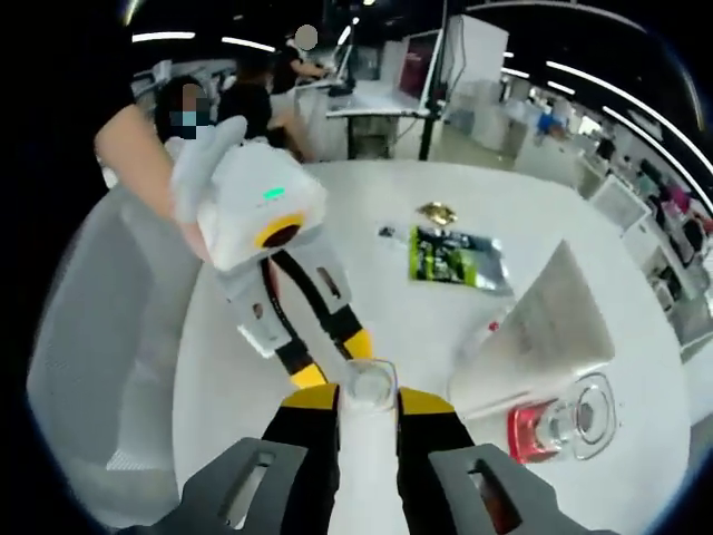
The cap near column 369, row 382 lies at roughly 11 cm from the camera.
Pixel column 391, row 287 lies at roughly 29 cm from the camera.
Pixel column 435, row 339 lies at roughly 25 cm from the camera.
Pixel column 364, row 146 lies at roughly 209 cm from the camera.
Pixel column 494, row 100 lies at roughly 234 cm from the camera.
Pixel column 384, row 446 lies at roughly 18 cm from the camera.
